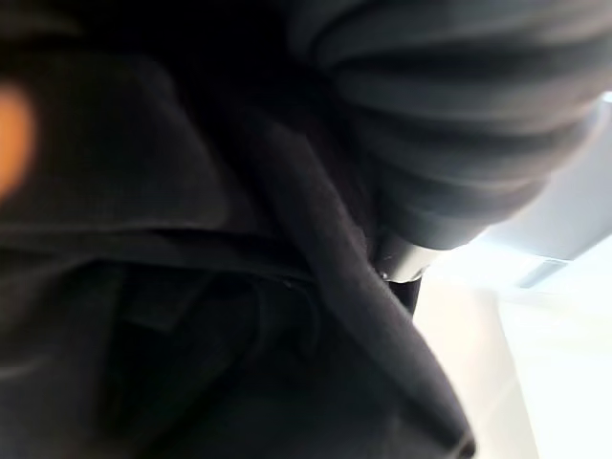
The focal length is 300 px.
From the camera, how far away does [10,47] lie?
0.227 ft

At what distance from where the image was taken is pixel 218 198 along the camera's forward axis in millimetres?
69

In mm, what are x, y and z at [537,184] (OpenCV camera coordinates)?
(63, -18, 84)

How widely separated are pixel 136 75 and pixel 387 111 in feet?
0.19

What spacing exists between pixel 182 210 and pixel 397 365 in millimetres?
61

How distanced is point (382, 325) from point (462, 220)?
0.04 metres

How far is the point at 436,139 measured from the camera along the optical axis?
7.3 centimetres

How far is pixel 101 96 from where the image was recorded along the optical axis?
0.201 feet

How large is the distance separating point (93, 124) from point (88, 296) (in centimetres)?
3.6

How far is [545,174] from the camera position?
78 mm

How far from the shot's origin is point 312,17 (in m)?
0.06

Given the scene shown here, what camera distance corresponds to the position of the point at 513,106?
6.3cm

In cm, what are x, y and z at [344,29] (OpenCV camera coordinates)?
(0.7, -4.5, 6.2)

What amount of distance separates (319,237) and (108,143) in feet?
0.16

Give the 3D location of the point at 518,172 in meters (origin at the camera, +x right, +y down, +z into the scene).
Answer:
(0.050, -0.018, 0.073)

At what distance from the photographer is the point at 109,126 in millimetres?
61

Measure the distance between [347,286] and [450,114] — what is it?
4.5cm

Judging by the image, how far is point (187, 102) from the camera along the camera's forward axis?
0.07 m
